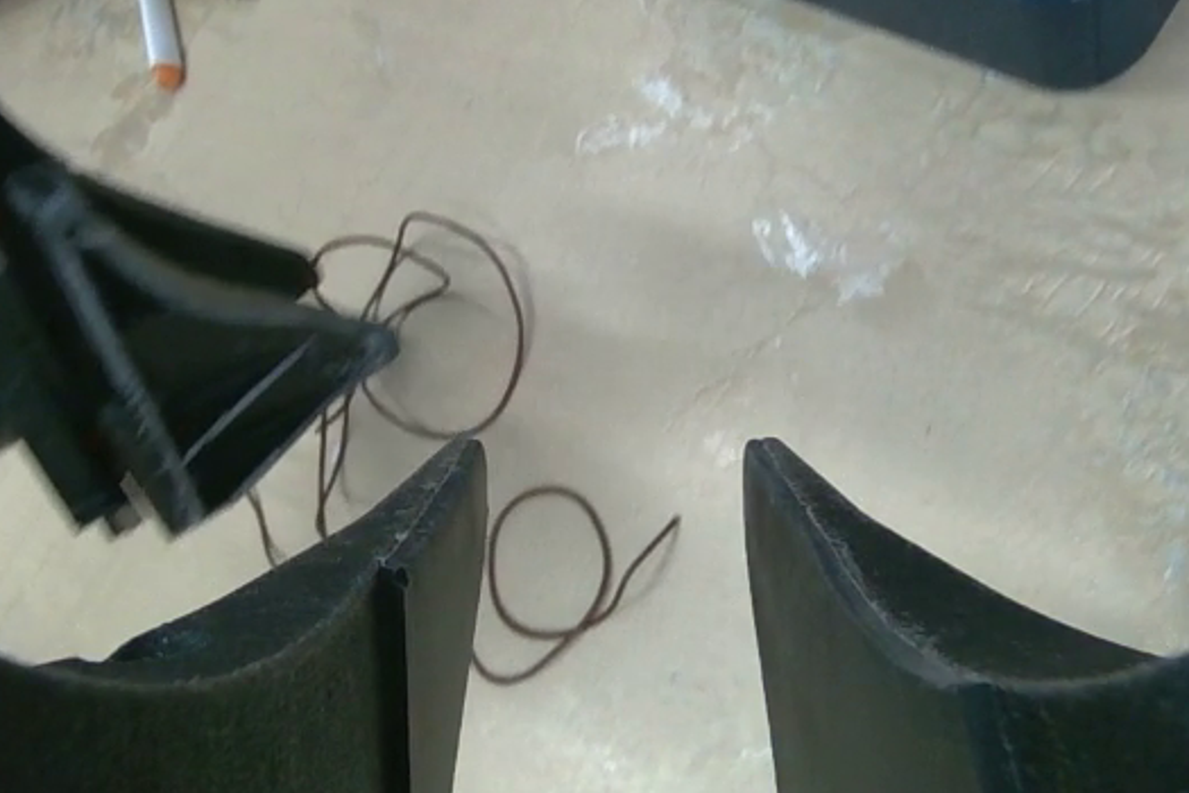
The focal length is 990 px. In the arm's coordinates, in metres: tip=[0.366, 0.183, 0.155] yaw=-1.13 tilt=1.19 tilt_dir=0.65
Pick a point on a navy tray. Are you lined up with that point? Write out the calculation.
Navy tray: pixel (1054, 21)
Going straight down, the gripper lands at: (856, 521)
Offset right in the picture: about 0.066 m
Offset up in the picture: about 0.109 m
Picture right, in the arm's axes = (cos(yaw), sin(yaw)) = (cos(-1.13), sin(-1.13)) = (0.427, -0.904)
Picture up, in the arm's axes = (-sin(yaw), cos(yaw)) = (0.904, 0.427)
Move = offset right * picture right + offset up * picture up = 0.066 * (0.427, -0.904) + 0.109 * (0.904, 0.427) = (0.127, -0.013) m
Target = tip + move = (0.366, 0.183) + (0.127, -0.013) = (0.493, 0.170) m
Length of the move = sqrt(0.127^2 + (-0.013)^2) = 0.128 m
Lined up (within 0.02 m)? 0.128 >= 0.02, so no
